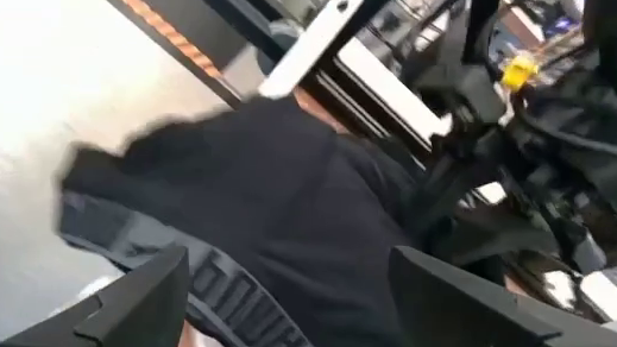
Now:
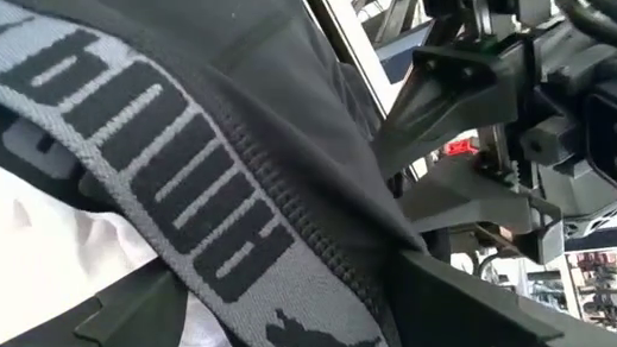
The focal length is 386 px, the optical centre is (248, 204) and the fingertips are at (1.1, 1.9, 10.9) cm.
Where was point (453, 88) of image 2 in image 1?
[458, 162]
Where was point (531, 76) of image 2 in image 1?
[513, 147]
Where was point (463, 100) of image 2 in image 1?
[462, 173]
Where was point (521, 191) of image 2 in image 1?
[543, 219]
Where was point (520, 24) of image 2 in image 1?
[485, 118]
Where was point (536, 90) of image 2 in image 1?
[523, 152]
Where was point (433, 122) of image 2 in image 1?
[448, 187]
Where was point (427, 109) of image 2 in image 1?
[443, 178]
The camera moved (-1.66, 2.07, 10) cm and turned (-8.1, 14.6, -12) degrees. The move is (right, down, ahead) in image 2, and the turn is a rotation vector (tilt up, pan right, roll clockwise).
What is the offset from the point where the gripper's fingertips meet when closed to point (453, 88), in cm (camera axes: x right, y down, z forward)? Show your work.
Same point in image 1: (458, 162)
Lens distortion: small
With the camera's turn undone = (458, 162) rotated by (8.1, -14.6, 12) degrees = (356, 144)
Shift in x = 356 − 453 = -97 px
Pixels from centre = 356 − 248 = 108 px
Depth = (focal length × move right − pixels from centre × move ahead) / shift = (386 × (-1.66) − 108 × 10) / (-97) = (-640.76 − 1080) / (-97) = -1720.76 / (-97) = 17.7 cm
Right of the camera = (x − centre x) × depth / focal length = (453 − 248) × 17.7 / 386 = 9.4 cm
Down from the camera = (y − centre y) × depth / focal length = (88 − 204) × 17.7 / 386 = -5.3 cm
From the fingertips = (right, down, depth) − fingertips = (9.4, -5.3, 17.7) − (1.1, 1.9, 10.9) = (8.3, -7.2, 6.8) cm
Would closing now pinch that exact spot? no
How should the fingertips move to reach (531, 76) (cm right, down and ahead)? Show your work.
Same point in image 1: (513, 147)
Lens distortion: small
With the camera's turn undone = (513, 147) rotated by (8.1, -14.6, 12) degrees = (402, 142)
Shift in x = 402 − 531 = -129 px
Pixels from centre = 402 − 248 = 154 px
Depth = (focal length × move right − pixels from centre × move ahead) / shift = (386 × (-1.66) − 154 × 10) / (-129) = (-640.76 − 1540) / (-129) = -2180.76 / (-129) = 16.9 cm
Right of the camera ≈ 12.6 cm
Down from the camera ≈ -5.7 cm
From the fingertips = (right, down, depth) − fingertips = (12.6, -5.7, 16.9) − (1.1, 1.9, 10.9) = (11.5, -7.6, 6.0) cm
Would closing now pinch that exact spot? no
